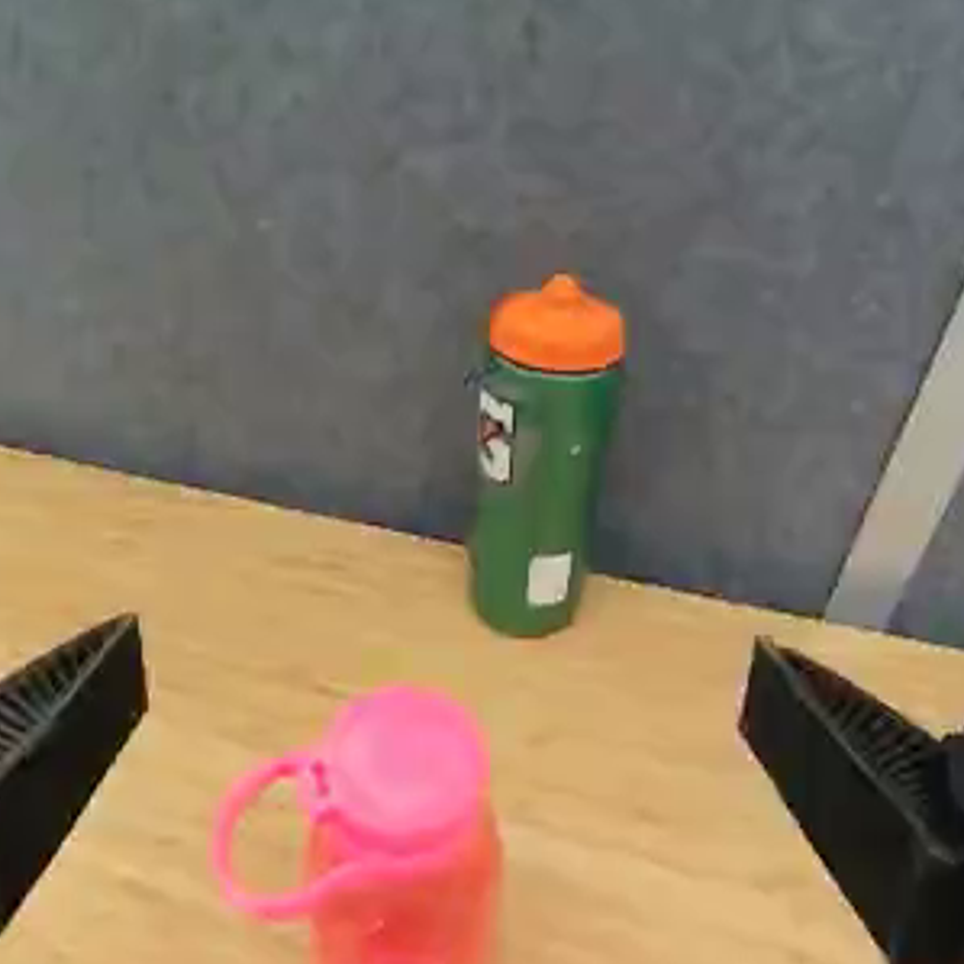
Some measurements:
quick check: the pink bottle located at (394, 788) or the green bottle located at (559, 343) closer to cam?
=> pink bottle
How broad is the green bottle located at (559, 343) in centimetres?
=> 6.7
